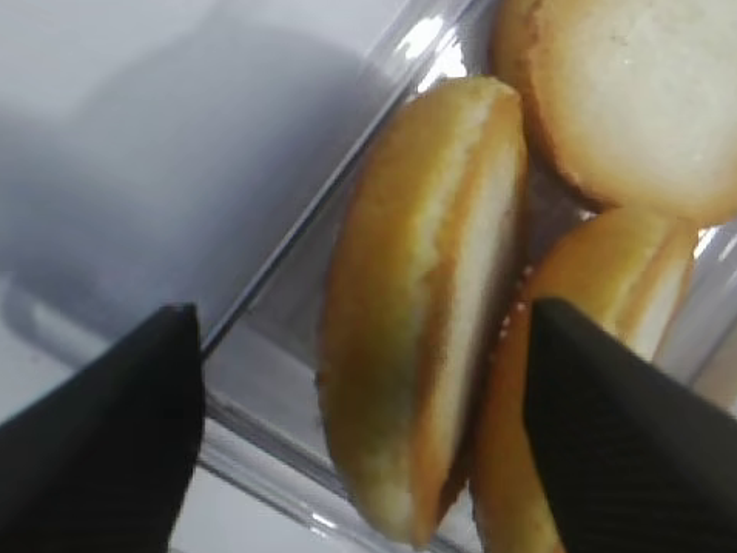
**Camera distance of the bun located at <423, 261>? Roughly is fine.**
Roughly 122 millimetres.

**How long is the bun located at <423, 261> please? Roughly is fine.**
around 82 millimetres

